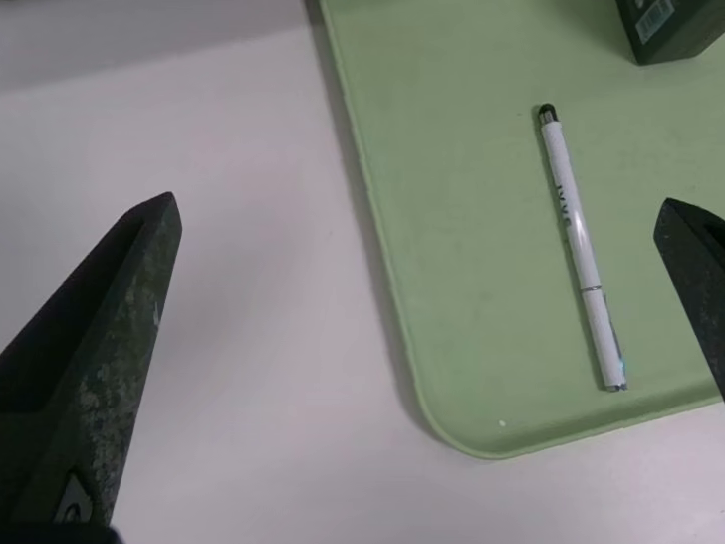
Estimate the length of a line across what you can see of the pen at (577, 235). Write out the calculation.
Actual size ≈ 13.8 cm
Opposite edges: (543, 105), (618, 389)
Size in pixels = √((618 - 543)² + (389 - 105)²) = 294 px
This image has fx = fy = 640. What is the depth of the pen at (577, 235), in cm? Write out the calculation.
Depth = focal length × actual size / size in pixels = 640 × 13.8 / 294 = 30.0 cm
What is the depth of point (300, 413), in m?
0.288
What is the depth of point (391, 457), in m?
0.285
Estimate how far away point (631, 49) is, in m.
0.329
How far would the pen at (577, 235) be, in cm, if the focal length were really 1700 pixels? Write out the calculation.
Depth = focal length × actual size / size in pixels = 1700 × 13.8 / 294 = 79.8 cm
